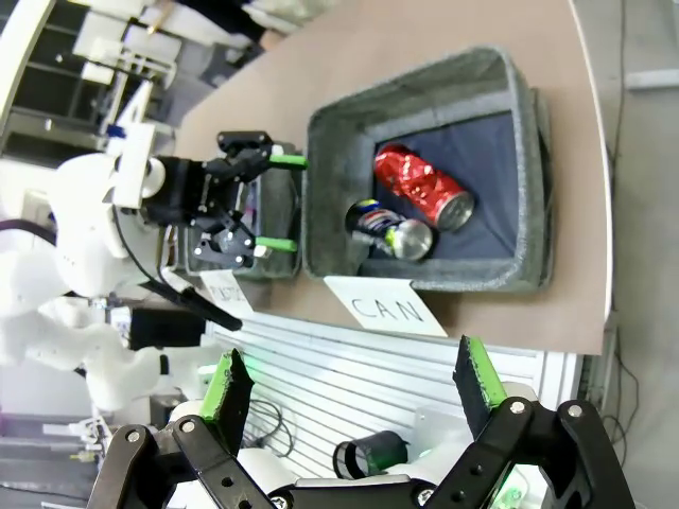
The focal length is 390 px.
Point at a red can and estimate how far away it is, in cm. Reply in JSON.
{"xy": [401, 172], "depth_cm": 43.1}
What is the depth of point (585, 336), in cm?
31.0
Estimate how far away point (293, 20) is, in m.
0.823
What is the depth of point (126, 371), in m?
0.851
